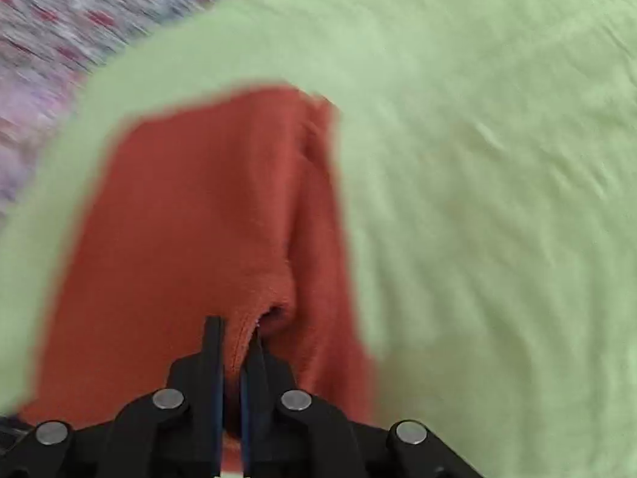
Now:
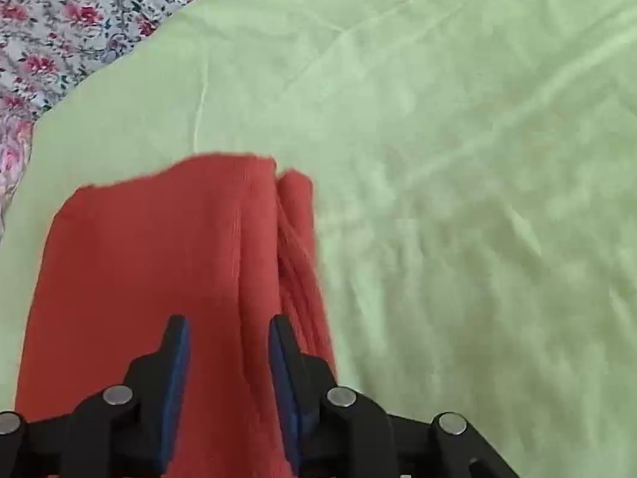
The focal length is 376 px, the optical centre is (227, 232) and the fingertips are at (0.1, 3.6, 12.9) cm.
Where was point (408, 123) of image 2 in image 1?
[415, 84]
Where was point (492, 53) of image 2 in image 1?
[482, 38]
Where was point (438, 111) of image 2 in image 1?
[439, 77]
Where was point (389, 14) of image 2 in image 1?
[407, 6]
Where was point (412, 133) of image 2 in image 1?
[418, 89]
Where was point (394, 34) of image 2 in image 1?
[410, 21]
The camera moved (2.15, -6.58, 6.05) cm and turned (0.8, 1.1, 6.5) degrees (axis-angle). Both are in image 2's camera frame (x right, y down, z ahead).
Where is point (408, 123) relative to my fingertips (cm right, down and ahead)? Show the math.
In image 1: (415, 84)
Lens distortion: too large to triangulate
Depth ≈ 19.5 cm
Right of the camera ≈ 10.6 cm
Down from the camera ≈ -6.3 cm
From the fingertips = (right, down, depth) − fingertips = (10.6, -6.3, 19.5) − (0.1, 3.6, 12.9) = (10.5, -9.9, 6.6) cm
Would the fingertips close on that exact spot? no
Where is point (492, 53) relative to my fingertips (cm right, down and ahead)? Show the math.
In image 1: (482, 38)
Lens distortion: too large to triangulate
Depth ≈ 16.2 cm
Right of the camera ≈ 15.6 cm
Down from the camera ≈ -10.5 cm
From the fingertips = (right, down, depth) − fingertips = (15.6, -10.5, 16.2) − (0.1, 3.6, 12.9) = (15.5, -14.1, 3.3) cm
Would the fingertips close on that exact spot? no
